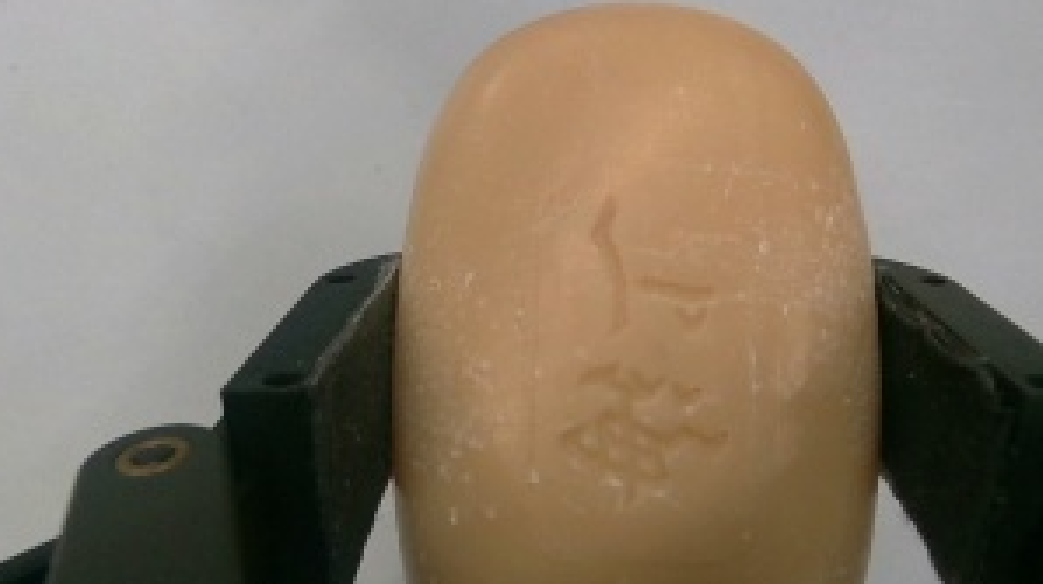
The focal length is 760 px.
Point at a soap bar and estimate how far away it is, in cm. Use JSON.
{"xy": [638, 354], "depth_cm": 7.4}
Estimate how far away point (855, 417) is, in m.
0.082
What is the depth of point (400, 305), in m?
0.087
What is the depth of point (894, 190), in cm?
18.7
